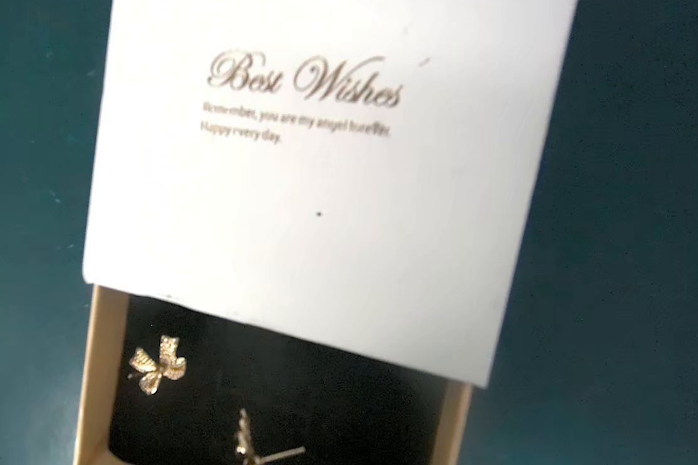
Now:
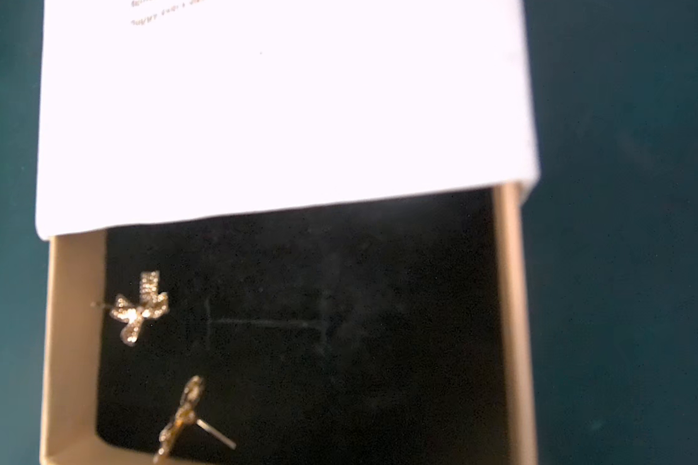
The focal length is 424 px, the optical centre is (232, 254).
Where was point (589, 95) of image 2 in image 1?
[553, 236]
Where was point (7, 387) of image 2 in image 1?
[10, 352]
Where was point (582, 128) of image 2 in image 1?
[541, 259]
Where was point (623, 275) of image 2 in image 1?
[538, 369]
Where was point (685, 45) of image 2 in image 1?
[624, 219]
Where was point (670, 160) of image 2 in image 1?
[589, 299]
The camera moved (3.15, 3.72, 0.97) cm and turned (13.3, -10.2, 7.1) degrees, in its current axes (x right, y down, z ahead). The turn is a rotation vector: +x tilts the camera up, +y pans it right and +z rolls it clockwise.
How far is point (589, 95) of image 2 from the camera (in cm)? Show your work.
Same point in image 1: (553, 236)
Lens distortion: small, but non-square pixels can throw off triangulation
Depth by eye ≈ 8.4 cm
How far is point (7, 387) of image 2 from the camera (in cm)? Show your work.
Same point in image 1: (10, 352)
Lens distortion: small, but non-square pixels can throw off triangulation
Depth by eye ≈ 15.1 cm
